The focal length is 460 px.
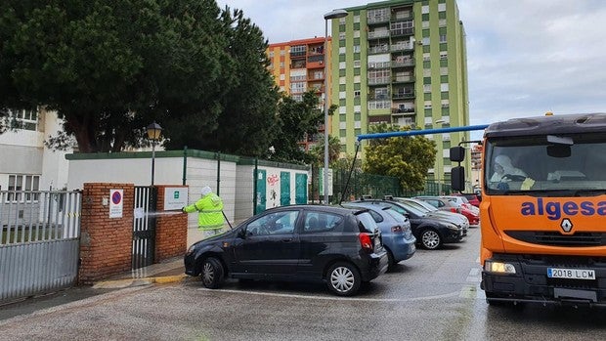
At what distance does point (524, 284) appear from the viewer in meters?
5.64

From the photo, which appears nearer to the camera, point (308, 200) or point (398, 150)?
point (308, 200)

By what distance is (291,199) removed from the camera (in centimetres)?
1906

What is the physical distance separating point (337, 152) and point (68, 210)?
61.3 meters

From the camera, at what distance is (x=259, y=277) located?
8016mm

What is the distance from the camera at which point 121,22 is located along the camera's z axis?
14562mm

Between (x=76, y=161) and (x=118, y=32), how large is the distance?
4353 mm

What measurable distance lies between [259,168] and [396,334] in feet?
38.5

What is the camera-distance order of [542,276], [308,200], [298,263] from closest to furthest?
[542,276] < [298,263] < [308,200]

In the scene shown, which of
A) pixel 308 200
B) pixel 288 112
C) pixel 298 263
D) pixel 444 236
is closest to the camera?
pixel 298 263

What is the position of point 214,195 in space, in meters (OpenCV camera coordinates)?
(-2.01, 0.58, 10.34)

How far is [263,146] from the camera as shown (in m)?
22.8

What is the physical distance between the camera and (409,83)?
261 ft

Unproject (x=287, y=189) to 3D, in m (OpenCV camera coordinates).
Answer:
(-0.62, 0.76, 18.67)

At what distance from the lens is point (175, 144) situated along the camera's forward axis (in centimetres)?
2003

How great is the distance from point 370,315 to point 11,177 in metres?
25.7

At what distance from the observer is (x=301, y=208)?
801 centimetres

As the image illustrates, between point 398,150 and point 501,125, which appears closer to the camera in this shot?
point 501,125

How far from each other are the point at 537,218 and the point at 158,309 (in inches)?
213

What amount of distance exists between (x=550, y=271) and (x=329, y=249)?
3226mm

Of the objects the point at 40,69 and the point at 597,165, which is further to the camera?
the point at 40,69

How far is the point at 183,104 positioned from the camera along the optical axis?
17969mm

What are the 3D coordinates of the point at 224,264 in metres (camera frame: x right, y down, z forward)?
(-1.44, 1.72, 8.34)
